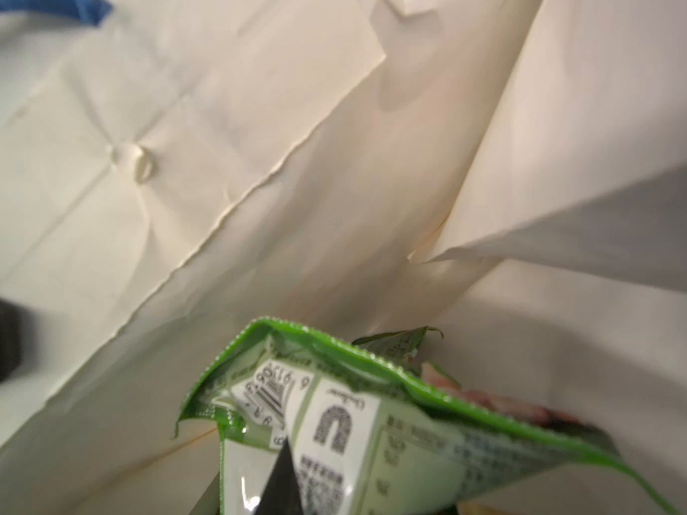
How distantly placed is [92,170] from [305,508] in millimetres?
75

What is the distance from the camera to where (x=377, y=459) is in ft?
0.217

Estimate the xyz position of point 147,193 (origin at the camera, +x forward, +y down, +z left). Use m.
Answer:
(0.065, -0.012, 0.040)

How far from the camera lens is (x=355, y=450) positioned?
0.067 metres

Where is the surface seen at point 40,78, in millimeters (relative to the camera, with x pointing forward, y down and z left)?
(57, -30, 55)

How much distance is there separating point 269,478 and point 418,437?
0.032 metres

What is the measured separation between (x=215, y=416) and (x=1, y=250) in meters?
0.057

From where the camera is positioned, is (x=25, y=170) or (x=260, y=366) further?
(x=260, y=366)

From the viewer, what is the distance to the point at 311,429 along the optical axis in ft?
0.232

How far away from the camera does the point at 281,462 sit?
0.070 meters

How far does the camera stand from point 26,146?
6.0cm

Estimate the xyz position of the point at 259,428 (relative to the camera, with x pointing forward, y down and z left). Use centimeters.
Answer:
(9.0, 4.3, 2.3)

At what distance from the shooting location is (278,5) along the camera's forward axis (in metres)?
0.065

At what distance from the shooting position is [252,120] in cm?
6.9

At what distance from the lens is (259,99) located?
0.223 ft

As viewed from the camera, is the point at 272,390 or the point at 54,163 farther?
the point at 272,390

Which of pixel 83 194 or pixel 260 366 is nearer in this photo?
pixel 83 194

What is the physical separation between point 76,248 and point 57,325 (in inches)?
0.63

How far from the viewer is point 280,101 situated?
2.74 inches

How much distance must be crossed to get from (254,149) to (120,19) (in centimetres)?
3.1
